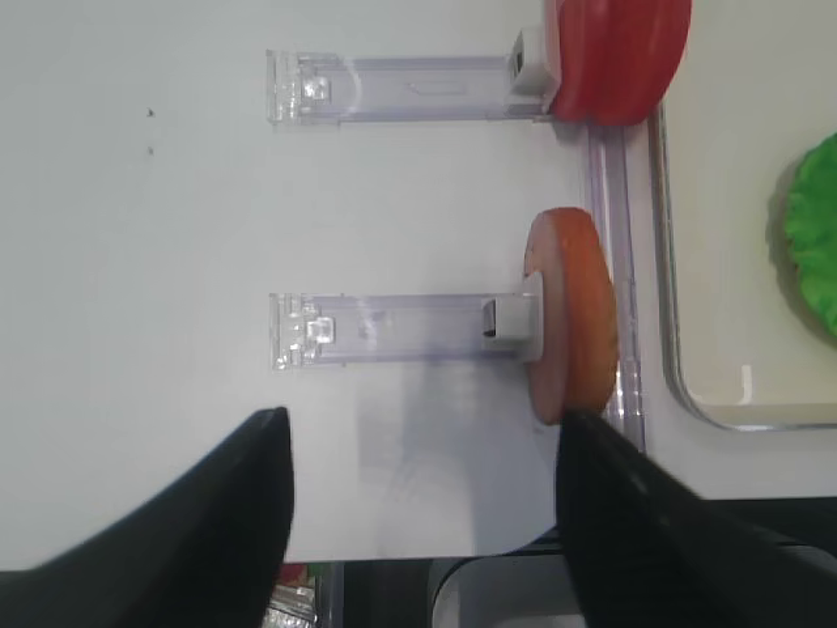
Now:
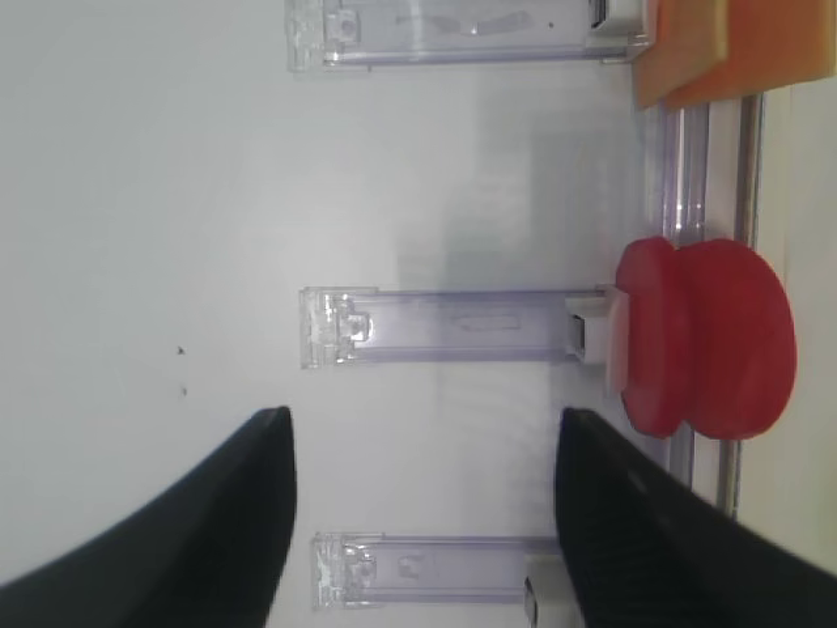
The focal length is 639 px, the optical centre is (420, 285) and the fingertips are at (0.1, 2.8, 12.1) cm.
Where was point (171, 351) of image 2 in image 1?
[143, 113]
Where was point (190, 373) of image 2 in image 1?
[159, 134]
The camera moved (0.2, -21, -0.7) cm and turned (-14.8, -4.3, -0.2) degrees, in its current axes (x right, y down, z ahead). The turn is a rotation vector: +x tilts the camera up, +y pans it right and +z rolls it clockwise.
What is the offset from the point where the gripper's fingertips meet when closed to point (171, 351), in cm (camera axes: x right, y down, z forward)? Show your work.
Same point in image 1: (143, 113)
Lens distortion: small
With the camera's turn undone = (143, 113) rotated by (14.8, 4.3, 0.2) degrees = (172, -74)
Parallax in y = -74 - 351 = -425 px
Pixels from centre = -74 - 285 = -359 px
Depth = (focal length * move down - pixels from centre * move ahead) / parallax = (639 * (-21) - (-359) * (-0.7)) / (-425) = (-13419 - 251.3) / (-425) = -13670.3 / (-425) = 32.2 cm
Right of the camera = (x - centre x) * depth / focal length = (171 - 420) * 32.2 / 639 = -12.5 cm
Down from the camera = (y - centre y) * depth / focal length = (351 - 285) * 32.2 / 639 = 3.3 cm
Offset = (right, down, depth) - fingertips = (-12.5, 3.3, 32.2) - (0.1, 2.8, 12.1) = (-12.6, 0.5, 20.1) cm
Would closing now pinch that exact spot? no
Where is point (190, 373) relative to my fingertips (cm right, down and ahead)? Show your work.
Same point in image 1: (159, 134)
Lens distortion: small
With the camera's turn undone = (159, 134) rotated by (14.8, 4.3, 0.2) degrees = (191, -50)
Parallax in y = -50 - 373 = -423 px
Pixels from centre = -50 - 285 = -335 px
Depth = (focal length * move down - pixels from centre * move ahead) / parallax = (639 * (-21) - (-335) * (-0.7)) / (-423) = (-13419 - 234.5) / (-423) = -13653.5 / (-423) = 32.3 cm
Right of the camera = (x - centre x) * depth / focal length = (190 - 420) * 32.3 / 639 = -11.6 cm
Down from the camera = (y - centre y) * depth / focal length = (373 - 285) * 32.3 / 639 = 4.4 cm
Offset = (right, down, depth) - fingertips = (-11.6, 4.4, 32.3) - (0.1, 2.8, 12.1) = (-11.7, 1.6, 20.2) cm
Would closing now pinch that exact spot? no
